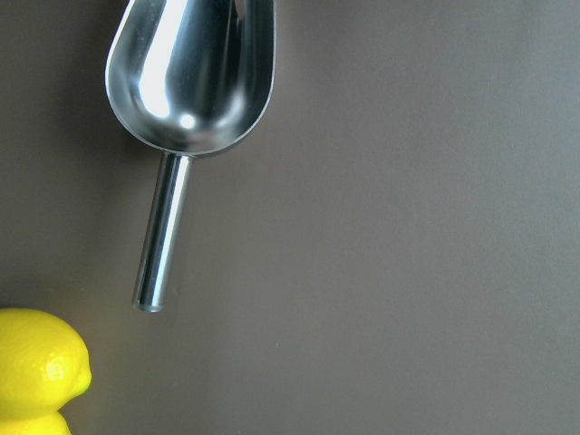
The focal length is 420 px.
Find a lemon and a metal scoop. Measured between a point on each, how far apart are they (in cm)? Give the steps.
Lemon: at (45, 371), depth ≈ 25.9 cm
Metal scoop: at (190, 72), depth ≈ 27.2 cm
Difference across the image ≈ 20.9 cm
Depth difference = 27.2 - 25.9 = 1.3 cm
Total distance = √(difference across the image² + depth difference²) = √(20.9² + 1.3²) = 20.9 cm
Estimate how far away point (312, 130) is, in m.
0.292
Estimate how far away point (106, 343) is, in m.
0.312
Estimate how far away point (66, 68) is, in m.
0.286
